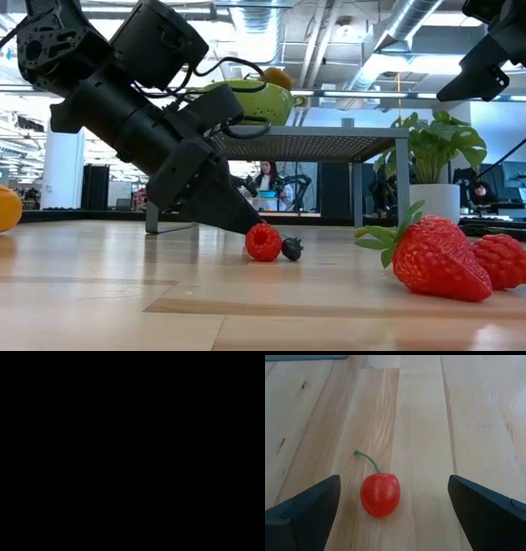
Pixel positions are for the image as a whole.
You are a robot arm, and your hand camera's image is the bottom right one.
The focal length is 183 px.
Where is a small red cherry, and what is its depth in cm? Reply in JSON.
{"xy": [380, 494], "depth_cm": 10.5}
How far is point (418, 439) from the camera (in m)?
0.143
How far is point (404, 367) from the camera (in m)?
0.197
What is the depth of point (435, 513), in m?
0.112
